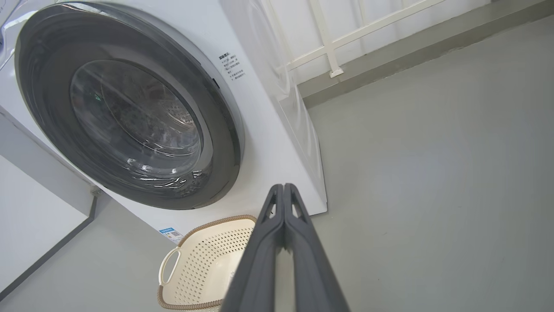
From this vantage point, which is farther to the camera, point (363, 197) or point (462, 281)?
point (363, 197)

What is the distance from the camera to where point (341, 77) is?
105.6 cm

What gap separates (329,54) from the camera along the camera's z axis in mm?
1039

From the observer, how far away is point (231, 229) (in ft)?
1.938

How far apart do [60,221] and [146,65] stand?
5.329 feet

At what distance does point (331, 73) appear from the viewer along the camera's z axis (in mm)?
1090

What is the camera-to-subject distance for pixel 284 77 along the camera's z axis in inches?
21.68

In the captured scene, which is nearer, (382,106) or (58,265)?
(382,106)

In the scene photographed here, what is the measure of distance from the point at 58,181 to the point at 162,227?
1.260 metres

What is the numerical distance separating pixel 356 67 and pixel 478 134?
26.25 inches

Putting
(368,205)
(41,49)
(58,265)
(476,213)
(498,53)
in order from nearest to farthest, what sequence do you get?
(41,49) < (476,213) < (368,205) < (498,53) < (58,265)

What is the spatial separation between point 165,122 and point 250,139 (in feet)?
0.659

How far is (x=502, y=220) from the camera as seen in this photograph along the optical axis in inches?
15.03

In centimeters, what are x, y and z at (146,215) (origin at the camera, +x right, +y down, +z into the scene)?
(-40.0, 18.5, 64.8)

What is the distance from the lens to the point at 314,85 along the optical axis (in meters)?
1.101

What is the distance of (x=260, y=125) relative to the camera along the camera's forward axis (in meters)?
0.421

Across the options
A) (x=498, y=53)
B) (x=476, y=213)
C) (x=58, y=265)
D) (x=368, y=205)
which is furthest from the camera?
(x=58, y=265)

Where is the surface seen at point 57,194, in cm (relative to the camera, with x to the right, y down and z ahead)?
(-137.3, 24.6, 127.7)

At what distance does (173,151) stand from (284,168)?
27.8 cm

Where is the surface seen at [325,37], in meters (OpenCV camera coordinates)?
(0.233, -0.557, 0.989)

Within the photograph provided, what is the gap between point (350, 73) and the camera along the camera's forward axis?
3.467ft

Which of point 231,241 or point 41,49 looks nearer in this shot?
point 41,49

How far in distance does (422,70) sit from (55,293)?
2.018m
